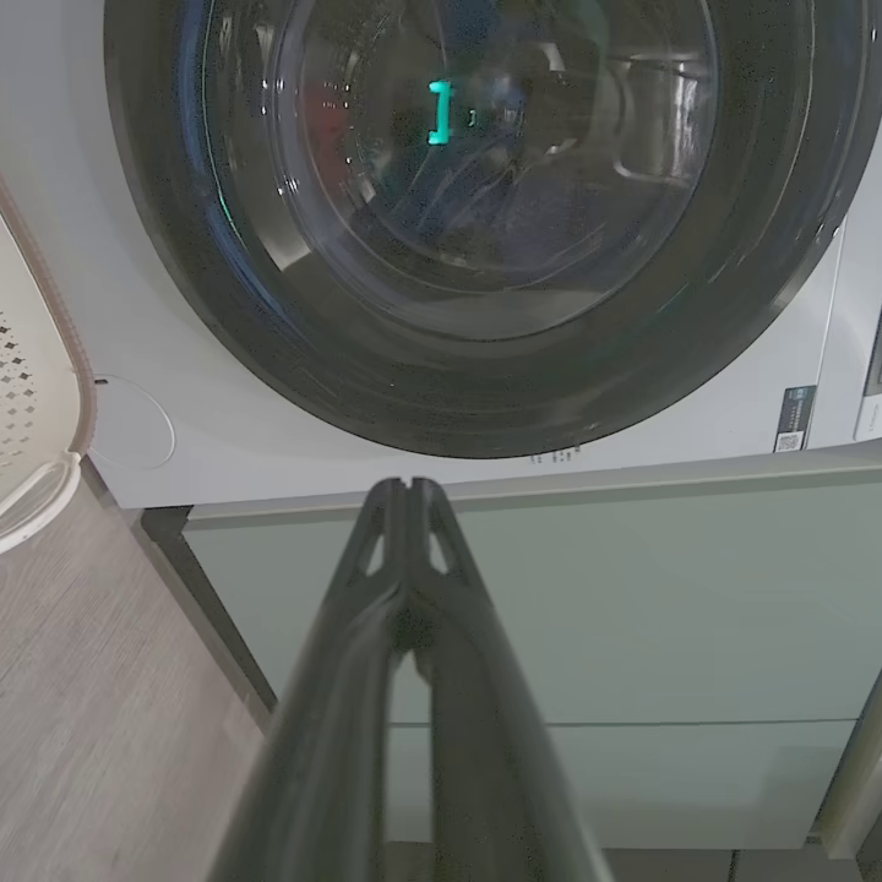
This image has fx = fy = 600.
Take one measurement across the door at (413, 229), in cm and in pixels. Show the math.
Actual size ≈ 47.9 cm
Edges: (147, 229), (837, 229)
Size in the image = 837 - 147 = 690 px
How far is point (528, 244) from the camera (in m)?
0.462
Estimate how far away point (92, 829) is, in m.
0.620
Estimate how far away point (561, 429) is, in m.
0.487
